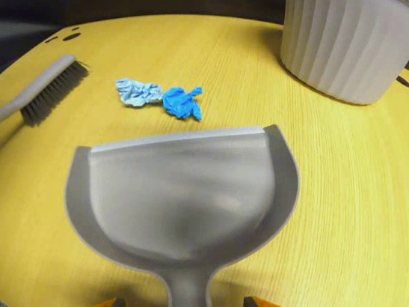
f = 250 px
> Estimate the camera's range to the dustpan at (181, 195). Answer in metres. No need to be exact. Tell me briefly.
Around 0.21 m.
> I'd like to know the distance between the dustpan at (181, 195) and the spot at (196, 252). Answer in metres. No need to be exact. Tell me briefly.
The distance is about 0.06 m.
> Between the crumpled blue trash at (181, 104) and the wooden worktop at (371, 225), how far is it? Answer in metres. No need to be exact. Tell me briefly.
Best guess: 0.26 m.
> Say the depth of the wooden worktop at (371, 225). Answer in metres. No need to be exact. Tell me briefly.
Around 0.20 m.
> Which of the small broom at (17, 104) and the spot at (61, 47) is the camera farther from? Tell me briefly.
The spot at (61, 47), it's more distant.
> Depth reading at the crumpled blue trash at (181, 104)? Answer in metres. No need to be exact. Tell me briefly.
0.27 m or so.
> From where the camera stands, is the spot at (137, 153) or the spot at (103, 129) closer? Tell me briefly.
The spot at (137, 153), by the look of it.
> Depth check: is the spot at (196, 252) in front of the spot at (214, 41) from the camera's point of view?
Yep.
